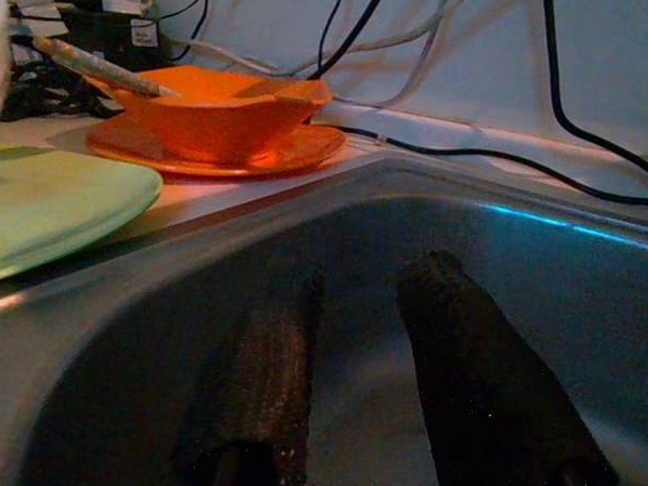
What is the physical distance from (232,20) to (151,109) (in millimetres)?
351

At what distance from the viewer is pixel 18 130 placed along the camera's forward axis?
42.8cm

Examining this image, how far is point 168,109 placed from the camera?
29.8cm

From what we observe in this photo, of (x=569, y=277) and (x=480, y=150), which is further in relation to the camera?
(x=480, y=150)

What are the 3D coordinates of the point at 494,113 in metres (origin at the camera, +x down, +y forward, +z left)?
(-0.129, 0.423, -0.169)

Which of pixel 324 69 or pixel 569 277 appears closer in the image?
pixel 569 277

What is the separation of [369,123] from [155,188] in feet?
0.97

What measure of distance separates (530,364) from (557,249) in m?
0.30

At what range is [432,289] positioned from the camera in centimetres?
8.3

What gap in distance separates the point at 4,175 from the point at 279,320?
28.0cm

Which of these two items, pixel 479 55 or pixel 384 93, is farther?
pixel 384 93

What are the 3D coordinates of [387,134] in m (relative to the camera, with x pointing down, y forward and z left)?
(-0.120, 0.478, -0.071)

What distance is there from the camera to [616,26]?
1.113 ft

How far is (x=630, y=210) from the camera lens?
1.146ft

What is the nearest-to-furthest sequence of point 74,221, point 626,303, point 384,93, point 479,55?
point 74,221
point 626,303
point 479,55
point 384,93

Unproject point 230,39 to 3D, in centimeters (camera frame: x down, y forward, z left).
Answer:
(-28.0, 59.1, 12.8)

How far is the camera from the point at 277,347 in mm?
65

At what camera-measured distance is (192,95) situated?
0.43 meters

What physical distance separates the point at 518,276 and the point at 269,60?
40.3 cm

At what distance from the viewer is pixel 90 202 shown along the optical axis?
24.2 cm

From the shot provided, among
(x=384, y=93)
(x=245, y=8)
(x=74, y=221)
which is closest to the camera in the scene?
(x=74, y=221)

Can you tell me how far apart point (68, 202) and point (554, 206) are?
341 mm

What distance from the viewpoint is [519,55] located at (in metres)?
0.39
